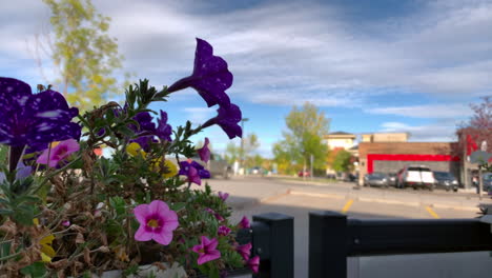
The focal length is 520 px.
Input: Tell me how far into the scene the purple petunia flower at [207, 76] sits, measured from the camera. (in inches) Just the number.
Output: 18.2
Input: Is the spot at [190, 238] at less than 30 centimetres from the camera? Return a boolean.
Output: false
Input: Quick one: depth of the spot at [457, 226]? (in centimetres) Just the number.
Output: 54.8
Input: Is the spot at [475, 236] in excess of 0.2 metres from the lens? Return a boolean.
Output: true
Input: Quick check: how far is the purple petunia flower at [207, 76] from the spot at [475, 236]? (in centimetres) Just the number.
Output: 33.0
